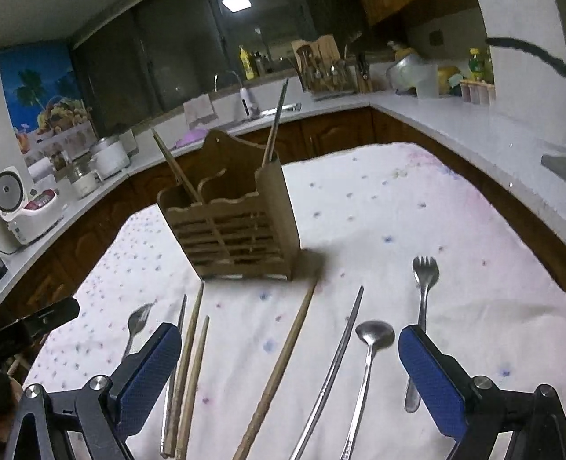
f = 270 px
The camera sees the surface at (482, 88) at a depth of 65.7 cm.
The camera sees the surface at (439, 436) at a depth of 12.7 cm.
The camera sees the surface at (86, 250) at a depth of 106.1 cm.
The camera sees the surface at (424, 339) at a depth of 8.6 cm.
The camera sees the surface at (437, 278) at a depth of 25.2 cm.
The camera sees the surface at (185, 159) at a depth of 138.8 cm.
